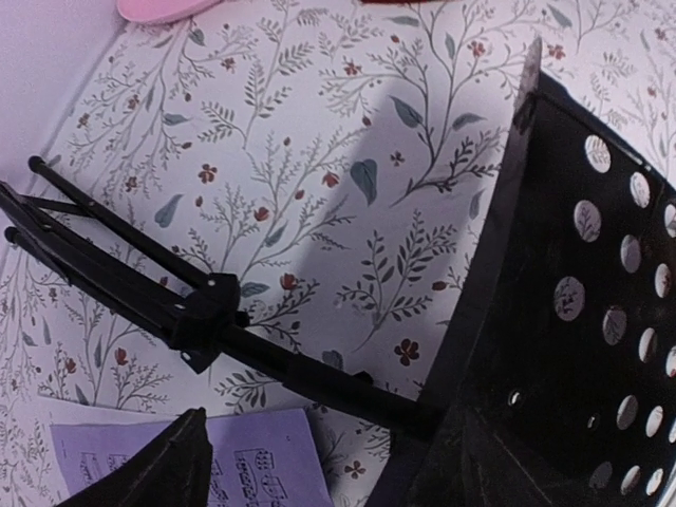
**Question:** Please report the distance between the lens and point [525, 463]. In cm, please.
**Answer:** 6.1 cm

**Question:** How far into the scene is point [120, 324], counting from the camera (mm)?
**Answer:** 266 mm

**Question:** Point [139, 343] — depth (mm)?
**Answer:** 260 mm

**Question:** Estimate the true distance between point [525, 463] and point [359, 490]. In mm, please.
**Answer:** 201 mm

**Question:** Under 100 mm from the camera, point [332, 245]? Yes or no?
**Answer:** no

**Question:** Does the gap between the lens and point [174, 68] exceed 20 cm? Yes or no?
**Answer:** yes

